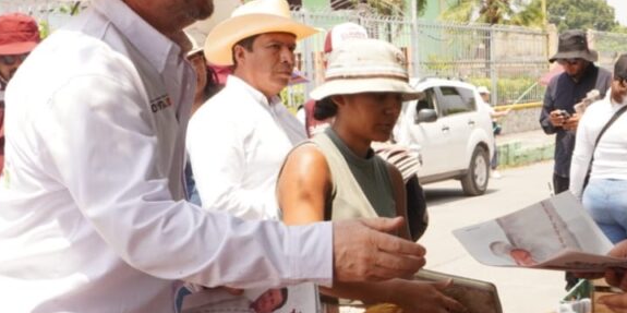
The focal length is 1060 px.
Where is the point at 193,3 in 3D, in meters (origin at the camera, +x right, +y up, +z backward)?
(-0.28, 0.36, -2.56)

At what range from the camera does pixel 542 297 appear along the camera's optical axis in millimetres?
8638

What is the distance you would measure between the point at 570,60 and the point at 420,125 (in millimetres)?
6996

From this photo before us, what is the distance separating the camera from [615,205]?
20.8ft

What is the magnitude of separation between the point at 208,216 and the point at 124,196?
0.17 meters

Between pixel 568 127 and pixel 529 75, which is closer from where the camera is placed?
pixel 568 127

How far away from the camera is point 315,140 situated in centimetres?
358

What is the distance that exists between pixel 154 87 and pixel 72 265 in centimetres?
44

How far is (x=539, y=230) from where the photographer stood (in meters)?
2.59

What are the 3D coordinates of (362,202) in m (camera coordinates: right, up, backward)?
(0.16, -0.15, -3.38)

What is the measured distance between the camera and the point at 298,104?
18.7 metres

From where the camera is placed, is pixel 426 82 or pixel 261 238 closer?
pixel 261 238

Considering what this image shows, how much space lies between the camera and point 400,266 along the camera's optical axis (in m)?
2.30

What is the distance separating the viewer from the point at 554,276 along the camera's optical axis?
967 cm

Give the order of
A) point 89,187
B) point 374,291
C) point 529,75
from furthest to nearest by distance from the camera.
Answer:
1. point 529,75
2. point 374,291
3. point 89,187

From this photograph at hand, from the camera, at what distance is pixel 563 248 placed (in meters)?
2.51

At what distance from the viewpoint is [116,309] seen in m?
2.38

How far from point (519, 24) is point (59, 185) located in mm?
44663

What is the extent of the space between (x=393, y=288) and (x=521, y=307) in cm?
561

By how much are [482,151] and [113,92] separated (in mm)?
14301

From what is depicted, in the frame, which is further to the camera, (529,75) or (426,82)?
(529,75)

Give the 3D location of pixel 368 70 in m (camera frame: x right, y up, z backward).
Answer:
(0.18, 0.28, -3.50)

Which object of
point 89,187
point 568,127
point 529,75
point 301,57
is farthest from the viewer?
point 529,75
